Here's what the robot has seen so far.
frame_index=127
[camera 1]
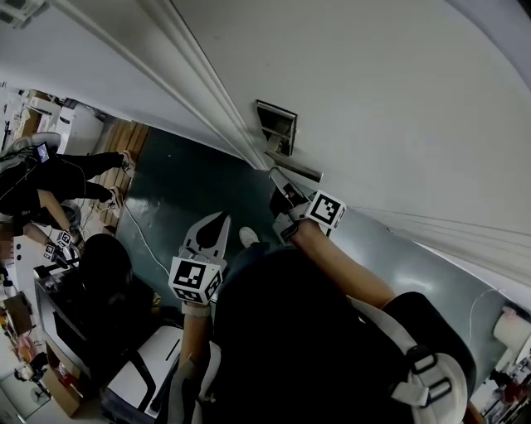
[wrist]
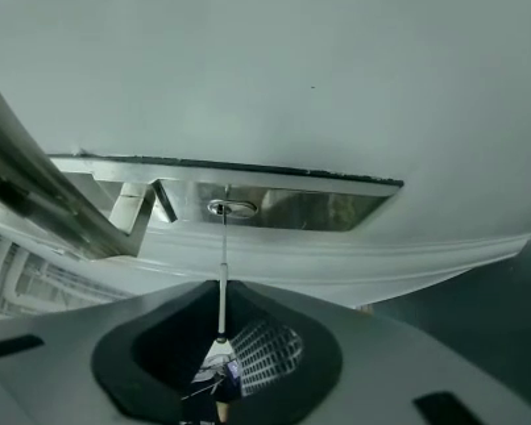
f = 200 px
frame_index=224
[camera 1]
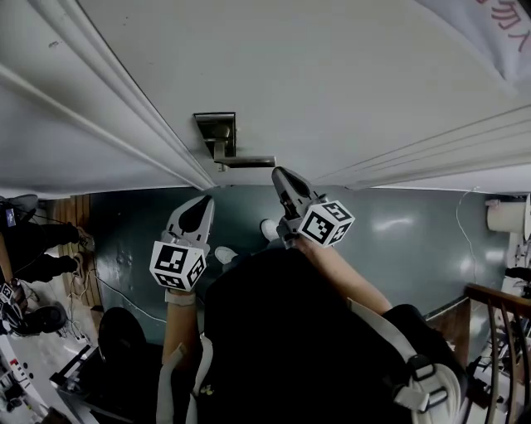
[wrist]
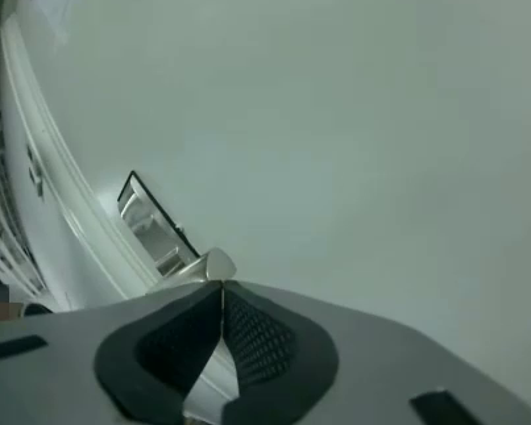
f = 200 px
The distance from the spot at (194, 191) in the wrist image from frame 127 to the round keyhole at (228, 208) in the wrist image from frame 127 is 2.9 cm.
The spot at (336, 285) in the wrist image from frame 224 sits 17.0 cm from the camera.
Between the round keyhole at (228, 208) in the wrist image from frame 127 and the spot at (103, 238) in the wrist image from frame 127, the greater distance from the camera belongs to the round keyhole at (228, 208) in the wrist image from frame 127.
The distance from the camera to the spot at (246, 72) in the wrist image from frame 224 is 11.6 cm.
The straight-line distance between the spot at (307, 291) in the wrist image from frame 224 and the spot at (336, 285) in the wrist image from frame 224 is 2.7 cm.
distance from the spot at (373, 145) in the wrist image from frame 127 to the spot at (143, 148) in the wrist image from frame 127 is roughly 14.1 cm
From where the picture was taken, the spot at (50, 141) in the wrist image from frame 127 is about 8.9 cm away.
